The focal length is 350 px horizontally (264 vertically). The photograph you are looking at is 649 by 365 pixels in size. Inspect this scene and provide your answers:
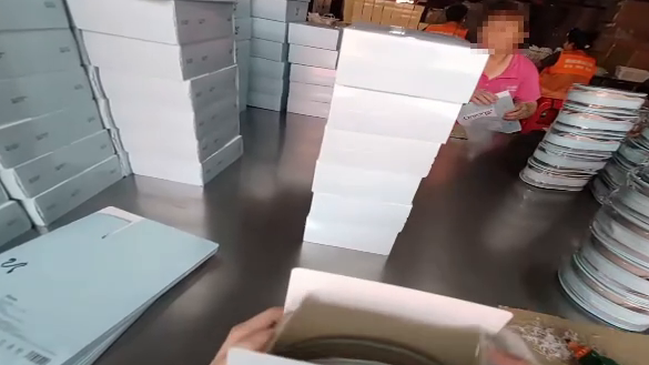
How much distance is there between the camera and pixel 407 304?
21.5 centimetres

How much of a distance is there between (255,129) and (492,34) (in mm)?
942

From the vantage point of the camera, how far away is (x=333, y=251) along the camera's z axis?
0.563 m

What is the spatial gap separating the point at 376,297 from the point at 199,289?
718mm

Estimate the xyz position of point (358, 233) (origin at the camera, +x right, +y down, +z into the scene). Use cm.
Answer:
(5.1, 10.0, 52.3)

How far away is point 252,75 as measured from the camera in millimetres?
1050

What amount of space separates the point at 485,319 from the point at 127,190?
70.7 cm

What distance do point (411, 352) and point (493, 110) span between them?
3.964 feet

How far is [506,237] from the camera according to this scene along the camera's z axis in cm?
93.5

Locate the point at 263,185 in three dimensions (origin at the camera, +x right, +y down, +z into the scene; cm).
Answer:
(-22.7, 1.6, 135.6)

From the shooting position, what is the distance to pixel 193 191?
0.725m

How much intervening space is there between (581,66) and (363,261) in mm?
3492

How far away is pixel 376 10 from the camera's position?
137.44 inches

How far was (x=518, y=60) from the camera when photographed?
127.9cm

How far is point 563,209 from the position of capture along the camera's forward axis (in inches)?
35.55

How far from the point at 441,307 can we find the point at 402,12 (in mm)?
4145

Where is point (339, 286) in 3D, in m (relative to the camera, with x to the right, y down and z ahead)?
(0.010, 0.086, 0.222)

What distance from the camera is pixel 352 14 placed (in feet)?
11.783
